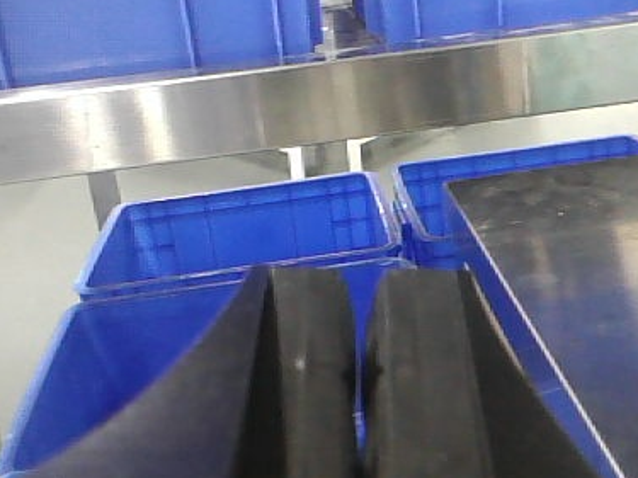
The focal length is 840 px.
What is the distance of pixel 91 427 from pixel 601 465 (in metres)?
0.759

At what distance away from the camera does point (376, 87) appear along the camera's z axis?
58.7 centimetres

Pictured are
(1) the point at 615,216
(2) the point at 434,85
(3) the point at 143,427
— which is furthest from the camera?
(2) the point at 434,85

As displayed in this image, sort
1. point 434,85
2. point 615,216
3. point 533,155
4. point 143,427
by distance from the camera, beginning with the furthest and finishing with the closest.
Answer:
1. point 533,155
2. point 434,85
3. point 615,216
4. point 143,427

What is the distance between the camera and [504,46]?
0.580 m

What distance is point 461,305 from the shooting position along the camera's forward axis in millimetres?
109

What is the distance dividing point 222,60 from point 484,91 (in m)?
0.194

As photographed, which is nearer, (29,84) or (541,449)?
(541,449)

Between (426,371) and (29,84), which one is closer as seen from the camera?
(426,371)

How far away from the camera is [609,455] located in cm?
34.2

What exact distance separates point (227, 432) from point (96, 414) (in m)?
0.990

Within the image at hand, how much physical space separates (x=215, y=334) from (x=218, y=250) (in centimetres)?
128.9

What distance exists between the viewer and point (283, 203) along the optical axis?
1368 mm

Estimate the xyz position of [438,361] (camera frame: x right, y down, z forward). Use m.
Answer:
(0.013, 0.014, 0.097)

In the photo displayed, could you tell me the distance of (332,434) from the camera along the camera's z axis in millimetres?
94

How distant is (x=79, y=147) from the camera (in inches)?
23.18

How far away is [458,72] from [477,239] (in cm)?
13.0

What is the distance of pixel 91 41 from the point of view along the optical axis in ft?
1.976

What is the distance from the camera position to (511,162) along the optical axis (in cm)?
132.7

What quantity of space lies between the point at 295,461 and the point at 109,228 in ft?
3.898

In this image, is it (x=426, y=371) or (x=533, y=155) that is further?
(x=533, y=155)

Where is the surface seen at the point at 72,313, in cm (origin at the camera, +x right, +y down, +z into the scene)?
(-28.9, 8.6, 101.0)

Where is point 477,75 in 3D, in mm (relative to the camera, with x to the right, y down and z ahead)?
(113, -116, 587)
